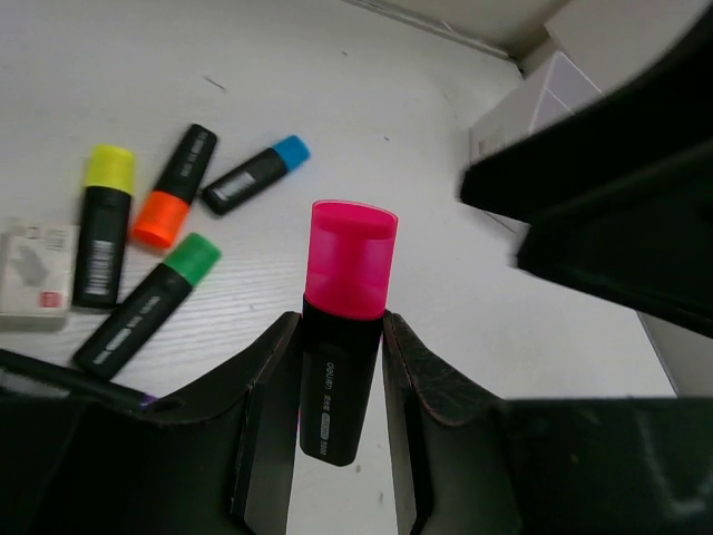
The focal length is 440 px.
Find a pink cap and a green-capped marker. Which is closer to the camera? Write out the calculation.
Pink cap: pixel (352, 239), depth ≈ 12.2 cm
Green-capped marker: pixel (132, 323), depth ≈ 24.5 cm
Comparison: 12.2 < 24.5
Answer: pink cap
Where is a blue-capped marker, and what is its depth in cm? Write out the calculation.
Pixel: (279, 161)
Edge pixels: (246, 161), (263, 187)
Apparent span = √((263 - 246)² + (187 - 161)²) = 31 px
True span ≈ 2.4 cm
Depth = focal length · true span / apparent span = 440 · 2.4 / 31 = 34.1 cm
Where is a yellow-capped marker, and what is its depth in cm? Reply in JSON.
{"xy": [109, 172], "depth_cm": 26.8}
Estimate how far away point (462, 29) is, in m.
0.72
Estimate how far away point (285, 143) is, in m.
0.36
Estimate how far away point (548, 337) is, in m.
0.51
